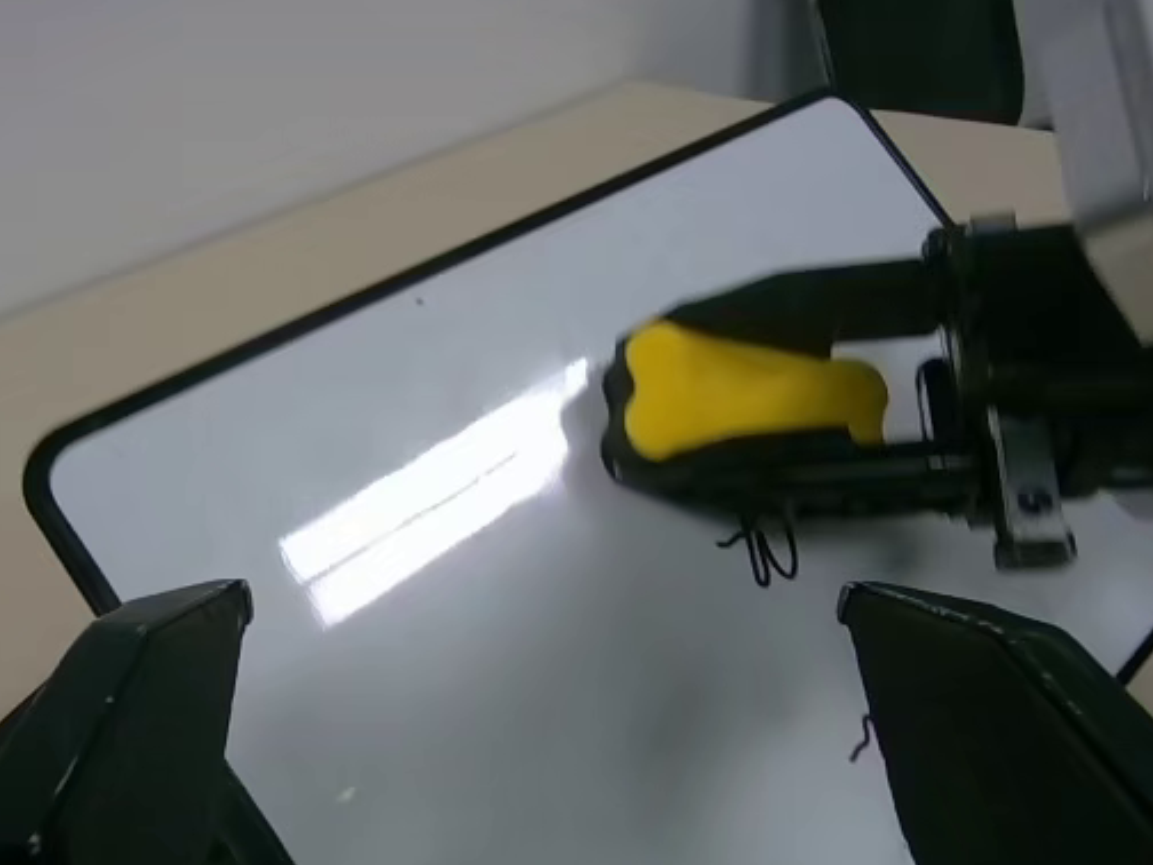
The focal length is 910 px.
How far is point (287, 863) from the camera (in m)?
0.158
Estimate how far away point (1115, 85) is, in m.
0.117
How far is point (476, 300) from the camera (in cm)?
21.1
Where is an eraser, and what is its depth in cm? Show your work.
Position in the image: (742, 399)
Endpoints: (632, 391), (886, 391)
Span in pixels = 886 - 632 = 254 px
Physical span: about 5.9 cm
Depth = focal length * physical span / span in pixels = 910 * 5.9 / 254 = 21.1 cm
